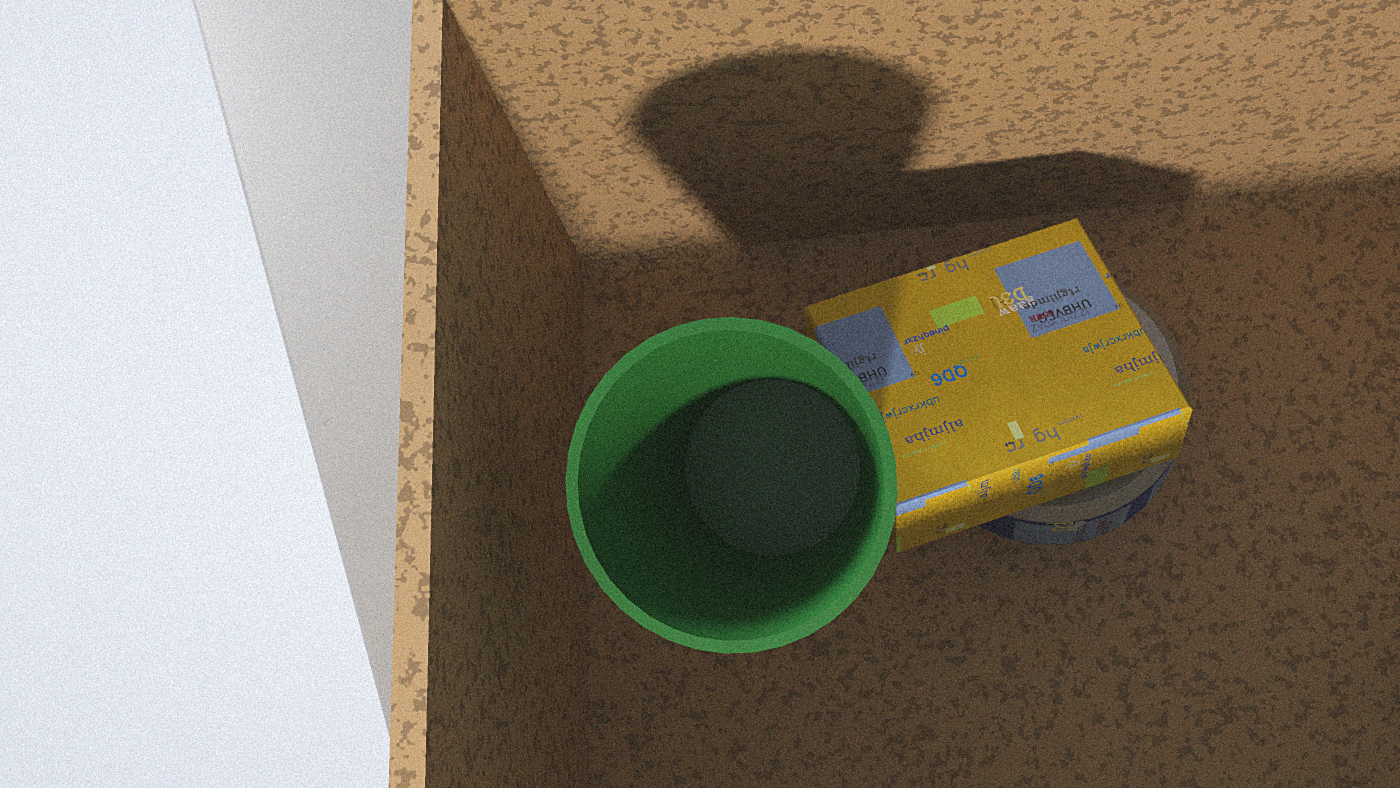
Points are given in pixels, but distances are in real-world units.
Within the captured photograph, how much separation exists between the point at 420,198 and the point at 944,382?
0.158 meters

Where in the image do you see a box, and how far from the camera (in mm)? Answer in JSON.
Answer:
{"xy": [1005, 379], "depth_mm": 452}

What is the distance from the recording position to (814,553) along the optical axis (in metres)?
0.433

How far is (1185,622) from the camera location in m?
0.494

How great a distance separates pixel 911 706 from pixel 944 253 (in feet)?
0.515

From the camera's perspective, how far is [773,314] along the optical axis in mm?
551

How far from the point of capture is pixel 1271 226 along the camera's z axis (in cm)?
53.4

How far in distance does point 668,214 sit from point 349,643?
84.1cm

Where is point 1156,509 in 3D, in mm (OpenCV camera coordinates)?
(147, 37, 507)

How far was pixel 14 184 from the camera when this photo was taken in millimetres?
1493

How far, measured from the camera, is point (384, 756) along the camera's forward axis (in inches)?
49.23

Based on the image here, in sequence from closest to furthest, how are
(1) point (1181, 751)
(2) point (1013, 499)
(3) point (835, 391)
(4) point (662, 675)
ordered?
(3) point (835, 391), (2) point (1013, 499), (1) point (1181, 751), (4) point (662, 675)

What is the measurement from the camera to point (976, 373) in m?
0.454

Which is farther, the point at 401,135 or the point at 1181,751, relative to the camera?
the point at 401,135

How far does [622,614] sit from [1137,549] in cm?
16.8

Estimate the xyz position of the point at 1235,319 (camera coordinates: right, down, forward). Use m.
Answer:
(0.178, -0.025, 0.525)

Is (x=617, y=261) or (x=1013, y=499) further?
(x=617, y=261)

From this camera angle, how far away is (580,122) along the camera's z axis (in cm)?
47.8
